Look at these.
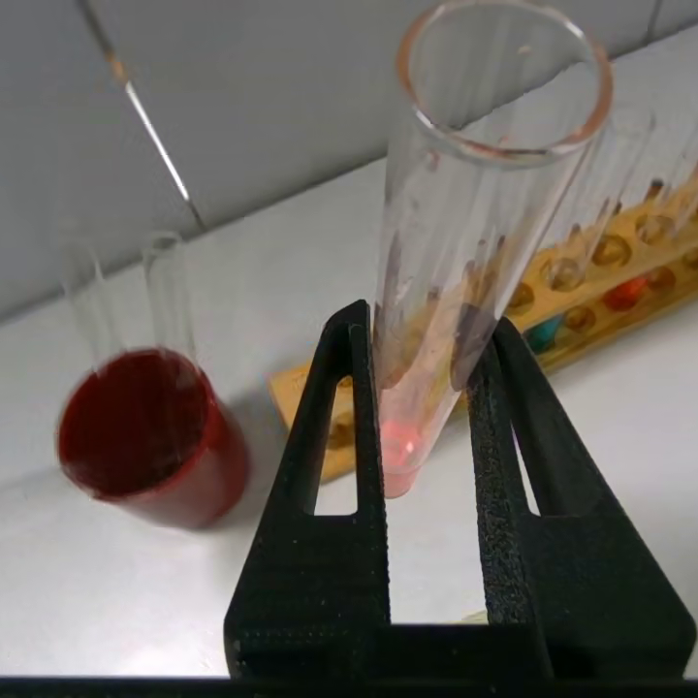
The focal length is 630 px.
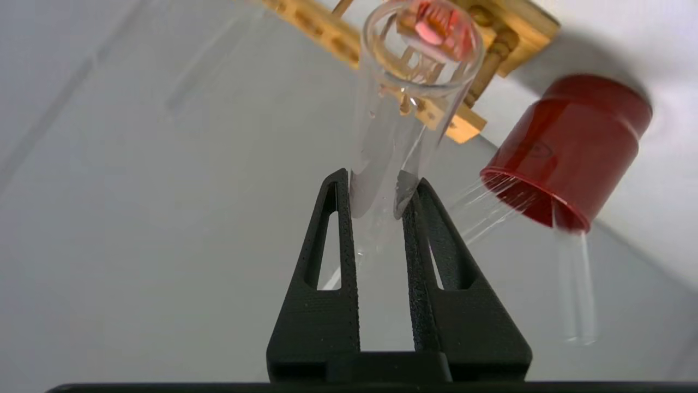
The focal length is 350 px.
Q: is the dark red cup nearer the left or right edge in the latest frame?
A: right
